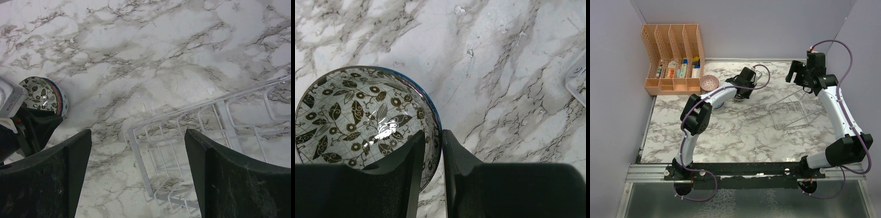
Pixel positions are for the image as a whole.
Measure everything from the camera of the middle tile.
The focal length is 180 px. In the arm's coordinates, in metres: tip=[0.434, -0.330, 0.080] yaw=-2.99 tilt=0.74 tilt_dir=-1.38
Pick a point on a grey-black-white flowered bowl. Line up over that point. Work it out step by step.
Grey-black-white flowered bowl: pixel (358, 117)
Going straight down, the gripper lands at: (433, 133)
Gap right in the image ~ -0.079 m
Gap up in the image ~ 0.008 m
Image right, in the arm's axes = (cos(yaw), sin(yaw)) = (cos(-2.99), sin(-2.99)) = (-0.989, -0.151)
Image up, in the arm's axes = (-sin(yaw), cos(yaw)) = (0.151, -0.989)
Move = gap right * image right + gap up * image up = -0.079 * (-0.989, -0.151) + 0.008 * (0.151, -0.989) = (0.079, 0.004) m
New position = tip + move = (0.434, -0.330) + (0.079, 0.004) = (0.513, -0.326) m
Distance to move = sqrt(0.079**2 + 0.004**2) = 0.079 m
Lined up before the move (within 0.02 m)? 0.079 >= 0.02, so no
